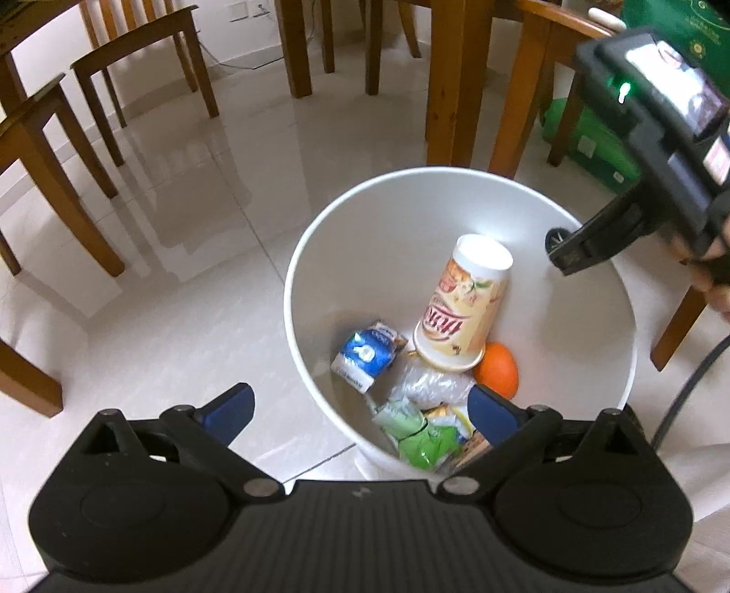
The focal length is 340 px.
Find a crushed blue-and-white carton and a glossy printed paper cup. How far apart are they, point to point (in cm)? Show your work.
Crushed blue-and-white carton: at (366, 353), depth ≈ 29.0 cm
Glossy printed paper cup: at (461, 302), depth ≈ 27.5 cm
Difference across the image ≈ 9.1 cm
Depth difference = 29.0 - 27.5 = 1.5 cm
Straight-line distance = √(difference across the image² + depth difference²) = √(9.1² + 1.5²) = 9.2 cm
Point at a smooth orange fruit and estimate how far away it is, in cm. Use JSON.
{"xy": [497, 367], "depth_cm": 33.7}
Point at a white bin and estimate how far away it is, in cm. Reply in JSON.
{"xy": [319, 255], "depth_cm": 25.2}
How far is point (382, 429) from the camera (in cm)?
31.4
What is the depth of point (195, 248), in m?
0.578
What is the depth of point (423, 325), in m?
0.325
